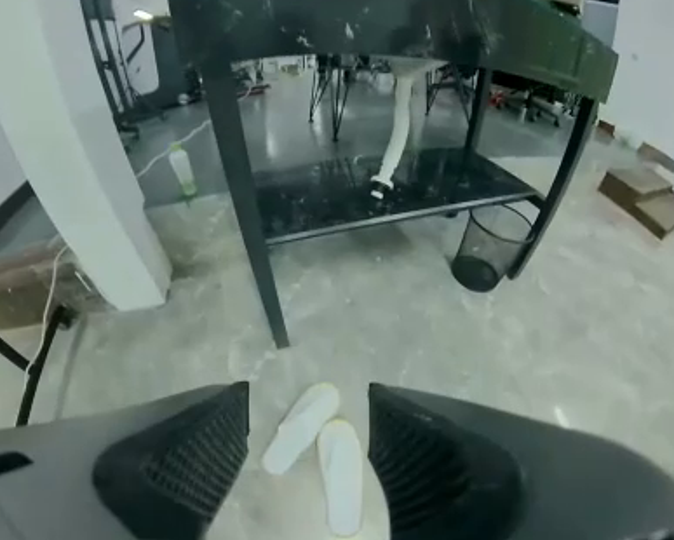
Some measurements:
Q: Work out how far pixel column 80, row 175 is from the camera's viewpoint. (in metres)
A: 0.473 m.
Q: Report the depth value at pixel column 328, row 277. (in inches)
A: 38.9 in.
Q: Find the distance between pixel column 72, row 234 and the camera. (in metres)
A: 0.556 m.
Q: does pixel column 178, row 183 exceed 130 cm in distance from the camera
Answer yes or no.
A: No.
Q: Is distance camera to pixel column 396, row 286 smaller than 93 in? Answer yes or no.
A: Yes.
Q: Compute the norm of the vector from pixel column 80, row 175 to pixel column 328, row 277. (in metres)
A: 0.860 m.
